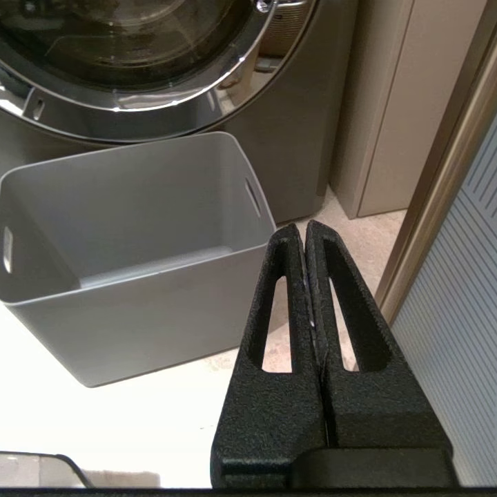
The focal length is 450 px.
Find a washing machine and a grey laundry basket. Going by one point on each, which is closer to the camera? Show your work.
Washing machine: at (26, 81), depth ≈ 57.9 cm
Grey laundry basket: at (134, 228), depth ≈ 81.6 cm
Compare the depths: 57.9 < 81.6
Closer: washing machine
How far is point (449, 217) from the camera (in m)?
0.49
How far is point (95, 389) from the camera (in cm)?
75.0
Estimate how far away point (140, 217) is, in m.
0.80
